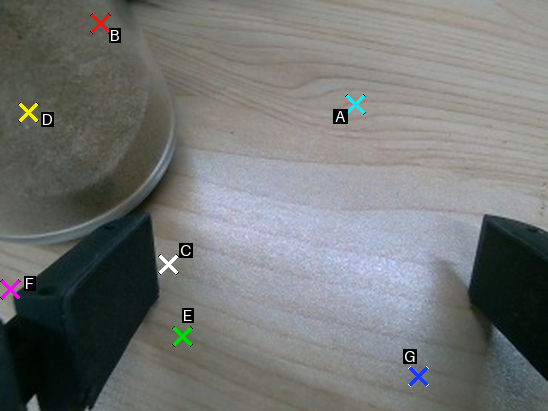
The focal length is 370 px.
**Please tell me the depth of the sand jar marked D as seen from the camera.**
3.7 inches.

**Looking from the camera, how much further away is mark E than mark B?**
1.0 inches.

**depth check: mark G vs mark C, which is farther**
Mark C.

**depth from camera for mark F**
5.3 inches.

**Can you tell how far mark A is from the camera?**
6.3 inches.

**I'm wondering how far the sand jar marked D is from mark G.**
5.2 inches.

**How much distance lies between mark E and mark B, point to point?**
3.8 inches.

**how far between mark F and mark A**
6.0 inches.

